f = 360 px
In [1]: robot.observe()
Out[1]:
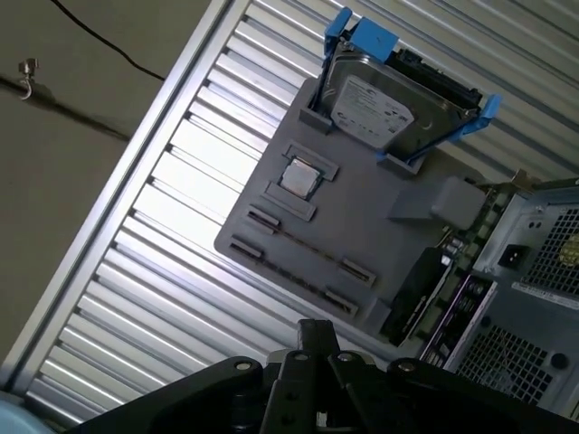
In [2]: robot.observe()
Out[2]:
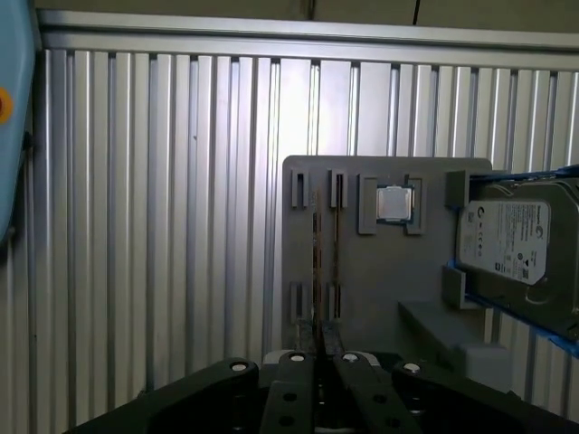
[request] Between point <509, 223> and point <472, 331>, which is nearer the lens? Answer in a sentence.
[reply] Point <509, 223> is closer.
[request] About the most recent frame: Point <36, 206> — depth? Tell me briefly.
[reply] About 13.8 inches.
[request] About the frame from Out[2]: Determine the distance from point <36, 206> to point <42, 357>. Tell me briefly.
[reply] ~6.0 inches
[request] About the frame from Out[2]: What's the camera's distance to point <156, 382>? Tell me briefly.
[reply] Depth: 14.2 inches.
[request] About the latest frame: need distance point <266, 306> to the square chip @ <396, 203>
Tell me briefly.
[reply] Just about 6.4 inches.
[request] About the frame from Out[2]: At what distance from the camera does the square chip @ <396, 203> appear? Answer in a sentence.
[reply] The square chip @ <396, 203> sits about 13.4 inches away.
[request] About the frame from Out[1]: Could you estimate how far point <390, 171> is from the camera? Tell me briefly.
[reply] Roughly 14.4 inches from the viewpoint.
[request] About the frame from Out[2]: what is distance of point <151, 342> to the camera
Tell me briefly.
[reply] Looks like 14.2 inches.
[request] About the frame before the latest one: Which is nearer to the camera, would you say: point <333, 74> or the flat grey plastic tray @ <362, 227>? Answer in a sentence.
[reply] Point <333, 74> is closest.
